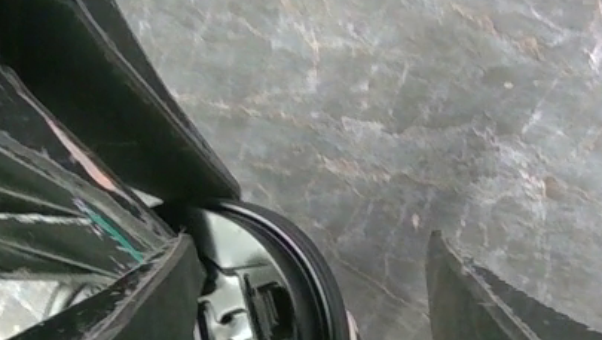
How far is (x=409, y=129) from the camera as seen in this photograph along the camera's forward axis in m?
0.297

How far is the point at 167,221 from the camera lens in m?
0.184

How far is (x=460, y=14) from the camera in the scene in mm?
306

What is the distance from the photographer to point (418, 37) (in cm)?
30.9

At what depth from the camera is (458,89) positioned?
29.6 cm

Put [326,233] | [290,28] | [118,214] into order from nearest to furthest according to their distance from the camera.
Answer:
[118,214]
[326,233]
[290,28]

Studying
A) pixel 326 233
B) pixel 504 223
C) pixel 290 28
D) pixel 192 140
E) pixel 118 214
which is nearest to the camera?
pixel 118 214

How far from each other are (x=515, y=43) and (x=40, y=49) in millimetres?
209

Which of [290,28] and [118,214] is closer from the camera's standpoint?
[118,214]

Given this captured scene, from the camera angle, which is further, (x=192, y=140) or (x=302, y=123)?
(x=302, y=123)

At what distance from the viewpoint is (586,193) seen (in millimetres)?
267

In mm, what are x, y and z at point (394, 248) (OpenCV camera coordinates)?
(42, 35, 284)

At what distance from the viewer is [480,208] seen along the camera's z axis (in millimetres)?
278

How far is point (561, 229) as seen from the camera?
26.6cm

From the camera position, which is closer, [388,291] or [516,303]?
[516,303]

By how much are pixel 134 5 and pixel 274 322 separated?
25.3 centimetres

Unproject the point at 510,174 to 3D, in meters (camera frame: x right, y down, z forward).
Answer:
(0.092, 0.002, 0.278)

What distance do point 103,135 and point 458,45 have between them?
7.08 inches

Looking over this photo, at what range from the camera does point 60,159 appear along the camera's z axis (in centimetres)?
14.9

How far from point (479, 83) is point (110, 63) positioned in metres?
0.180

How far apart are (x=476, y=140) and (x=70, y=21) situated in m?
0.184

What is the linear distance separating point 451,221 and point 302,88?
0.323 ft

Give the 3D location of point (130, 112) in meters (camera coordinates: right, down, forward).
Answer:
(-0.048, -0.016, 0.183)
